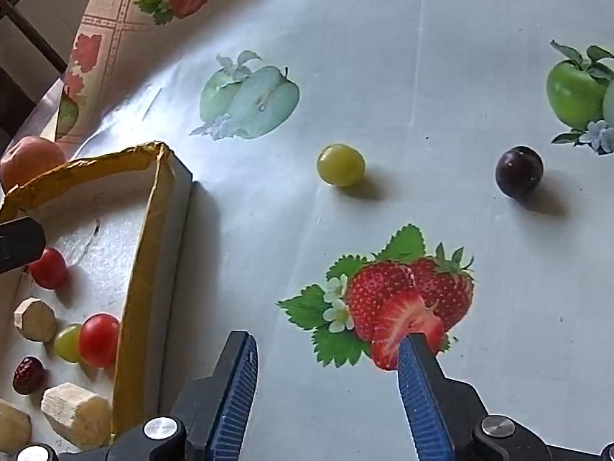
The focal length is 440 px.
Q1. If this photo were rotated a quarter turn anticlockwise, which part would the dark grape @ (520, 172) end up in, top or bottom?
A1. top

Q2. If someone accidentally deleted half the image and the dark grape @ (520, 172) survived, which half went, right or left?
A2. left

